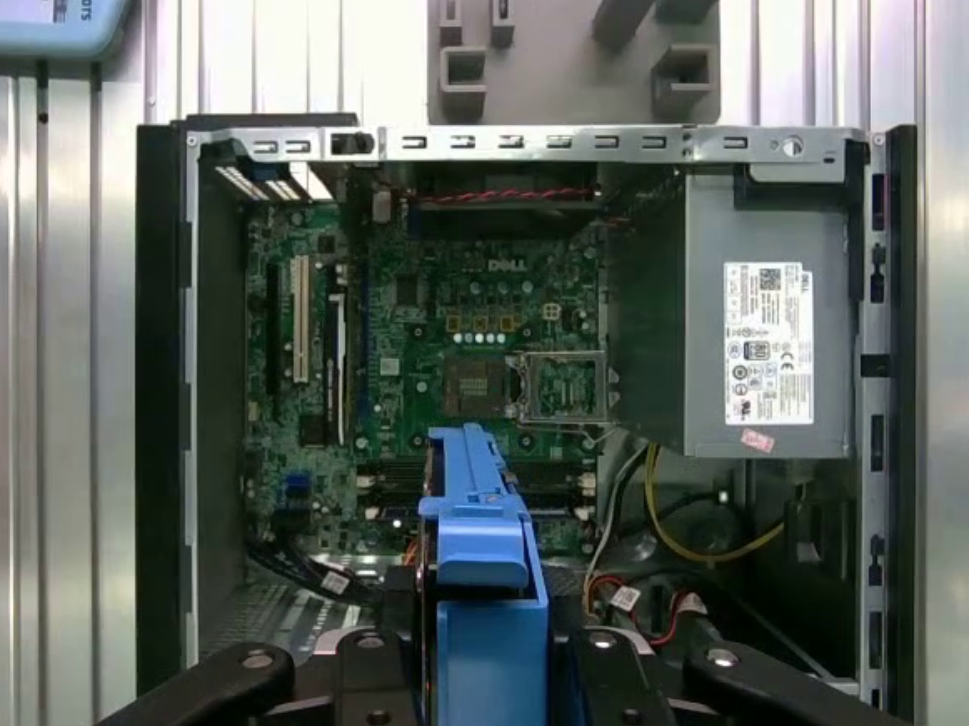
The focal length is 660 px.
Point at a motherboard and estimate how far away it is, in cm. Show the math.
Position in the image: (389, 334)
Edge pixels: (248, 370), (608, 377)
Span in the image = √((608 − 248)² + (377 − 370)²) = 360 px
Actual span ≈ 24.5 cm
Depth = focal length × actual span ÷ span in the image = 660 × 24.5 ÷ 360 = 44.9 cm
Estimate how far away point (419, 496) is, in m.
0.45
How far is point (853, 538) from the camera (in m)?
0.31
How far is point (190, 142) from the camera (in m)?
0.31
